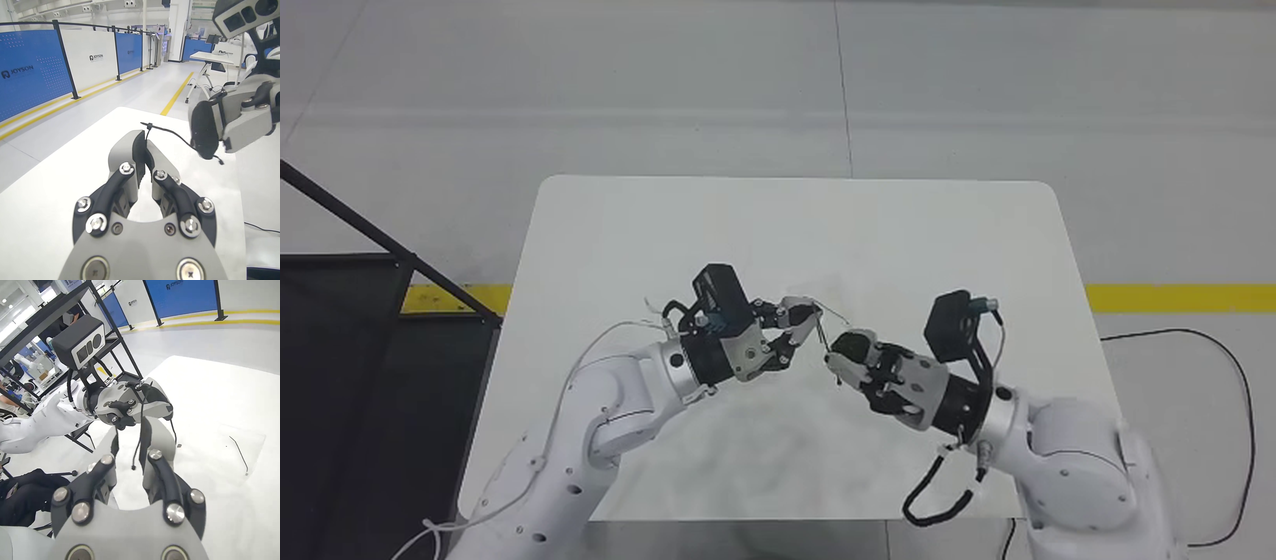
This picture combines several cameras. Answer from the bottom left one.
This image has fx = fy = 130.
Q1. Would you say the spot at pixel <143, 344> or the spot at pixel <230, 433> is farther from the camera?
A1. Looks like the spot at pixel <143, 344>.

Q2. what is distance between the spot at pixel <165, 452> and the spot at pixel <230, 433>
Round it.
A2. My estimate is 33 centimeters.

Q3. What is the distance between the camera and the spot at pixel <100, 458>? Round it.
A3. Estimated at 8 centimeters.

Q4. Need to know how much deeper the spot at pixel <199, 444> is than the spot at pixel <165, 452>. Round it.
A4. The spot at pixel <199, 444> sits 27 centimeters further back.

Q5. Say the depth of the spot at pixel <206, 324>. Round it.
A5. 212 centimeters, roughly.

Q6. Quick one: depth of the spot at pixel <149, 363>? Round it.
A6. It's roughly 218 centimeters from the lens.

